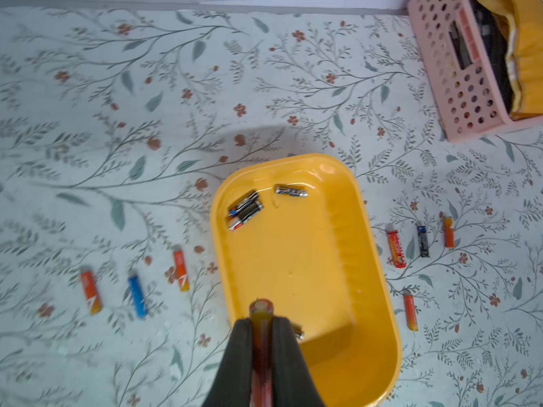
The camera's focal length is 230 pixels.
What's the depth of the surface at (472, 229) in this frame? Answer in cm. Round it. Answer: 34 cm.
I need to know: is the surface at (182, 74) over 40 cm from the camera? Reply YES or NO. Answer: NO.
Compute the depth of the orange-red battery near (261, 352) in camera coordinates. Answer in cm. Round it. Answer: 8 cm.
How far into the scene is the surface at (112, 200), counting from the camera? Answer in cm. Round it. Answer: 26 cm.
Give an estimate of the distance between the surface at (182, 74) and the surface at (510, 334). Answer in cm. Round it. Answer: 56 cm.
